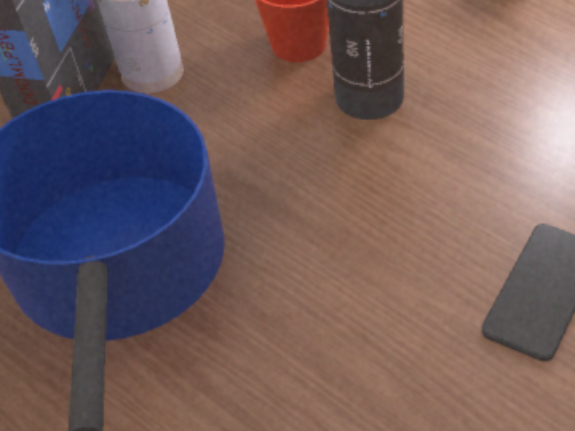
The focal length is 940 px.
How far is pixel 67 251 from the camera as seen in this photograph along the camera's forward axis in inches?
36.51

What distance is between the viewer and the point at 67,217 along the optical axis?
3.133ft

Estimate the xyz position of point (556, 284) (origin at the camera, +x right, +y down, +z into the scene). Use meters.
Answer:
(0.245, 0.064, 0.835)

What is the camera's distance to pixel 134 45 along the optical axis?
1018mm

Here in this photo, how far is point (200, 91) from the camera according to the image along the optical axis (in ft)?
3.486

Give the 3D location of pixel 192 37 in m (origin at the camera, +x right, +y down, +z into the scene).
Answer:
(-0.108, -0.207, 1.125)

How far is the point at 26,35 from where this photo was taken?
0.920 m

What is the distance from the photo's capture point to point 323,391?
80.3 centimetres

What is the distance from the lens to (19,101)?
3.260 ft

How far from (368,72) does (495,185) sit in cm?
17.5

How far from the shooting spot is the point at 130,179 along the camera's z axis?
98.0 centimetres

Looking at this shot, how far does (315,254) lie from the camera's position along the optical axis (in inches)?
35.39

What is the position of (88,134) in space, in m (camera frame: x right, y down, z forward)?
(-0.185, -0.076, 0.935)
